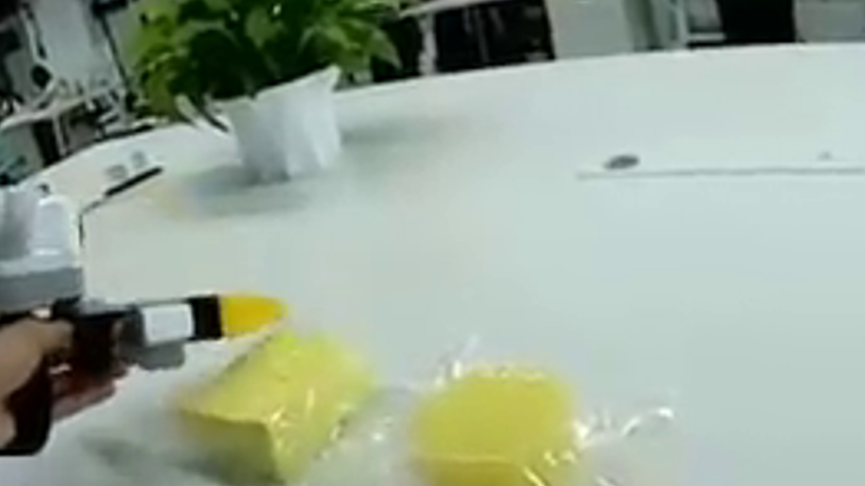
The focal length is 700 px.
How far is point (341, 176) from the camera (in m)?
0.859
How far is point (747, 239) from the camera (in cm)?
45.3
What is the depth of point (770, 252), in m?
0.426
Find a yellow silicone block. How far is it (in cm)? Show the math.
Pixel: (496, 444)
Opposite edges: (417, 451), (579, 451)
Apparent span = 579 - 417 = 162 px
Real span ≈ 7.2 cm
Distance = focal length · real span / apparent span = 700 · 7.2 / 162 = 31.1 cm
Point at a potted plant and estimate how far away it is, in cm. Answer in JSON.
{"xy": [255, 41], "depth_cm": 80.9}
